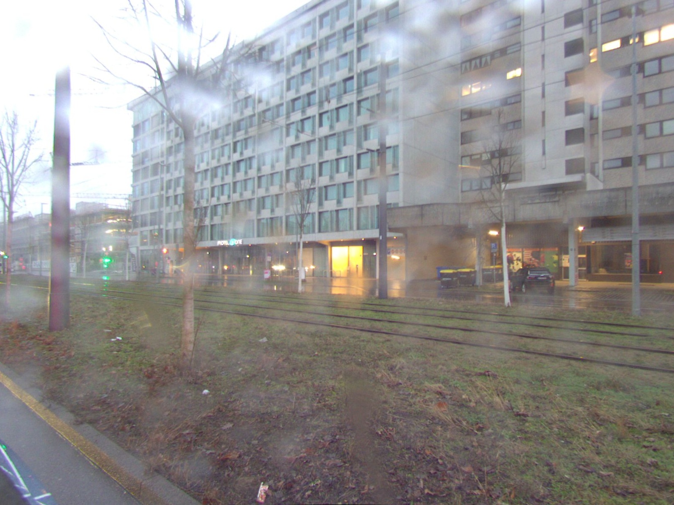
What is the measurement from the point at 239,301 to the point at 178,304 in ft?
7.41

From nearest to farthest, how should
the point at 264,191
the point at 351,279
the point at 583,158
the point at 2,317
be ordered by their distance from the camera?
1. the point at 2,317
2. the point at 583,158
3. the point at 351,279
4. the point at 264,191

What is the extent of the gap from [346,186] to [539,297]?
26055mm

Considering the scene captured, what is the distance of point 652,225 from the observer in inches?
1103

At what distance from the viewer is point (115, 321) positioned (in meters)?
10.4

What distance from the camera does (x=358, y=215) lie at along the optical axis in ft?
147

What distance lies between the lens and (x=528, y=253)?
1510 inches

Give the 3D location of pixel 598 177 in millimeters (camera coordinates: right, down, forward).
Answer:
(25111, -7029, 40059)

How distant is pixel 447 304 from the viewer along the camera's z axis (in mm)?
15164

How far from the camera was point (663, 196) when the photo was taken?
2624 cm

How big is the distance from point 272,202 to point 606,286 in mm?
38036

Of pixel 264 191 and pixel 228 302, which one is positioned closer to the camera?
pixel 228 302

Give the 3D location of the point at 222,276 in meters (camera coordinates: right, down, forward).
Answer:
(-17.78, 3.60, 65.24)

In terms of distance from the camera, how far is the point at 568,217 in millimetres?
29783

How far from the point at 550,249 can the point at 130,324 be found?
3620cm

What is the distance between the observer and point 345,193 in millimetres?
46527

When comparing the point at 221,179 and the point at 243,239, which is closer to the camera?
the point at 243,239

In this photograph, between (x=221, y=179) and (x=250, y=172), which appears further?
(x=221, y=179)

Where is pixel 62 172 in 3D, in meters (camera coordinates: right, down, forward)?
(-5.59, -1.58, 8.63)

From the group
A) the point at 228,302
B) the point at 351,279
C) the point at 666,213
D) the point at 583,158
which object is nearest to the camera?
the point at 228,302

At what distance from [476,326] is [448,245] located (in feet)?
128

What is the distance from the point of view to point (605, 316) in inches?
447

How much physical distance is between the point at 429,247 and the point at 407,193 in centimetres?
634
